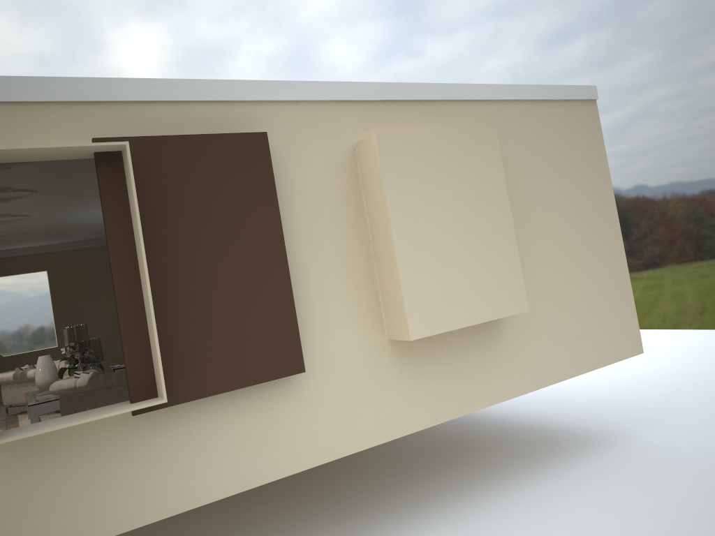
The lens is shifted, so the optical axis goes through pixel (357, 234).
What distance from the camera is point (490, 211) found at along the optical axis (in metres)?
4.39

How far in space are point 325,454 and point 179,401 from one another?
40.3 inches

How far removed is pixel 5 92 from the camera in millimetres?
3197

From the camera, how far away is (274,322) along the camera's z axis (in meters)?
3.64

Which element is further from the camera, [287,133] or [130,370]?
[287,133]

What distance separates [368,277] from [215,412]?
51.2 inches

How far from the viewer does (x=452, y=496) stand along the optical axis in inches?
189

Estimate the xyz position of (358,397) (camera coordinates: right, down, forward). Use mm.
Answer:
(7, 1052, 3997)

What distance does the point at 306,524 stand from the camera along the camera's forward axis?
474 cm

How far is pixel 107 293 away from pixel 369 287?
8.48 metres

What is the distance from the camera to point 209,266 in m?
3.49

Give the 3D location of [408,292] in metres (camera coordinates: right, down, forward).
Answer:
(0.32, 0.37, 3.95)

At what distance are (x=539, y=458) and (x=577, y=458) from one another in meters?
0.32

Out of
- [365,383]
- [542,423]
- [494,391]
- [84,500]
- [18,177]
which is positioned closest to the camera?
[84,500]

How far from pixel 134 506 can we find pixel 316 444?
108cm

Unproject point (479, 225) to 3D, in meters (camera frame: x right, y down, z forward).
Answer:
(0.85, -0.07, 4.32)

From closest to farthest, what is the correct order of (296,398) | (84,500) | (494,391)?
(84,500) < (296,398) < (494,391)

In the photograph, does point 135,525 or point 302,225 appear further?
point 302,225

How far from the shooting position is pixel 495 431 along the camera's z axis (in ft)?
20.6

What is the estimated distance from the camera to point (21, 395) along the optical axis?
7.41 meters

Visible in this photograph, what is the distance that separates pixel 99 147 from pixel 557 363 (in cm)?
369

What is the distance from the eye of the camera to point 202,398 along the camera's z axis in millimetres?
3381

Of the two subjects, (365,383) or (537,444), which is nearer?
(365,383)
